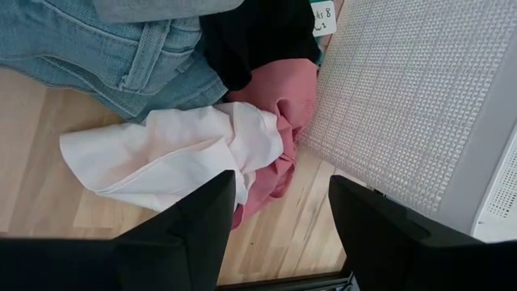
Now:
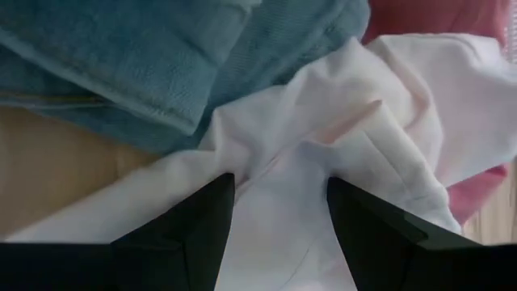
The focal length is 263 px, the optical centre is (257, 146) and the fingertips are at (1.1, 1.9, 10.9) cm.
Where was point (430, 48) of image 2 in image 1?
[248, 115]
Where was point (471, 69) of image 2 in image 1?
[258, 128]
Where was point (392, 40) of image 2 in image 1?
[238, 105]
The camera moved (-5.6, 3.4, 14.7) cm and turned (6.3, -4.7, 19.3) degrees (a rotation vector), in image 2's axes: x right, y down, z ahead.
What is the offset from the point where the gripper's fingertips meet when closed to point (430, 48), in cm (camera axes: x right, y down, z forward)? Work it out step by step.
Match in image 1: (248, 115)
Lens distortion: small
Corrected for the turn = (248, 115) rotated by (-6.3, 4.7, -19.3) degrees = (264, 145)
Parallax in x = 264 - 430 = -166 px
Pixels from centre = 264 - 257 = 7 px
Depth = (focal length * move right - pixels from centre * move ahead) / parallax = (263 * (-5.6) - 7 * 14.7) / (-166) = (-1472.8 - 102.9) / (-166) = -1575.7 / (-166) = 9.5 cm
Right of the camera = (x - centre x) * depth / focal length = (430 - 257) * 9.5 / 263 = 6.2 cm
Down from the camera = (y - centre y) * depth / focal length = (48 - 146) * 9.5 / 263 = -3.5 cm
From the fingertips = (right, down, depth) - fingertips = (6.2, -3.5, 9.5) - (1.1, 1.9, 10.9) = (5.1, -5.4, -1.4) cm
Would closing now pinch that exact spot? no
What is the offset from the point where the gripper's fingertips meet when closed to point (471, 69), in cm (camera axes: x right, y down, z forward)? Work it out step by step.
Match in image 1: (258, 128)
Lens distortion: small
Corrected for the turn = (258, 128) rotated by (-6.3, 4.7, -19.3) degrees = (278, 153)
Parallax in x = 278 - 471 = -193 px
Pixels from centre = 278 - 257 = 21 px
Depth = (focal length * move right - pixels from centre * move ahead) / parallax = (263 * (-5.6) - 21 * 14.7) / (-193) = (-1472.8 - 308.7) / (-193) = -1781.5 / (-193) = 9.2 cm
Right of the camera = (x - centre x) * depth / focal length = (471 - 257) * 9.2 / 263 = 7.5 cm
Down from the camera = (y - centre y) * depth / focal length = (69 - 146) * 9.2 / 263 = -2.7 cm
From the fingertips = (right, down, depth) - fingertips = (7.5, -2.7, 9.2) - (1.1, 1.9, 10.9) = (6.4, -4.6, -1.7) cm
Would closing now pinch that exact spot? no
